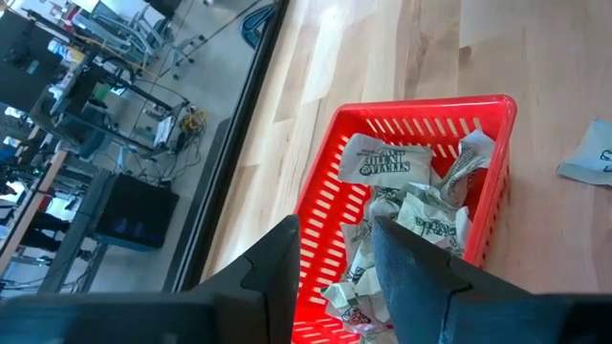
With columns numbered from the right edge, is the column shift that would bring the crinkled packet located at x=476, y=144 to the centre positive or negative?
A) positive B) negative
A)
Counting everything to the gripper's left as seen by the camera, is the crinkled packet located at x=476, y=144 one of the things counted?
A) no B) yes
A)
